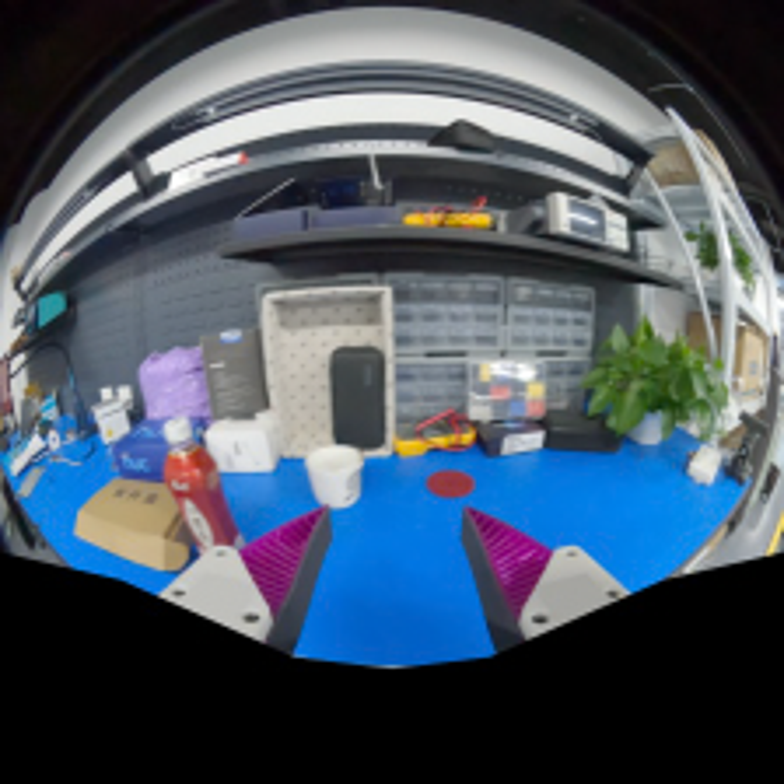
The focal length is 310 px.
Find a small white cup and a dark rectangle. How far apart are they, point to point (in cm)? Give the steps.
Small white cup: pixel (334, 474), depth ~ 44.5 cm
Dark rectangle: pixel (358, 393), depth ~ 61.1 cm
Gap in the image plane ~ 12.2 cm
Depth gap = 61.1 - 44.5 = 16.6 cm
Distance = sqrt(gap in the image plane**2 + depth gap**2) = sqrt(12.2**2 + 16.6**2) = 20.6 cm
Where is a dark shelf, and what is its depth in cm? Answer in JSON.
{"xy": [439, 239], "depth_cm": 50.7}
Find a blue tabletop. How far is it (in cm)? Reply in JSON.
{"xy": [421, 561], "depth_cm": 36.3}
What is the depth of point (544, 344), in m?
0.698
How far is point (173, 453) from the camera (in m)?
0.259
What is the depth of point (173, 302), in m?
0.769
